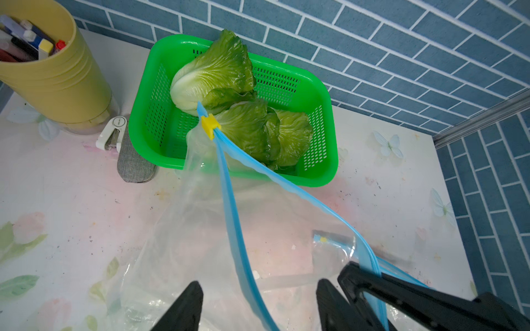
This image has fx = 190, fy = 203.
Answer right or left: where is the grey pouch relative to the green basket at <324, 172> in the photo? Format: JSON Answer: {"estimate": "left"}
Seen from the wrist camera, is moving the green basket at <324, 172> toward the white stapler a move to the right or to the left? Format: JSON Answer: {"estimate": "left"}
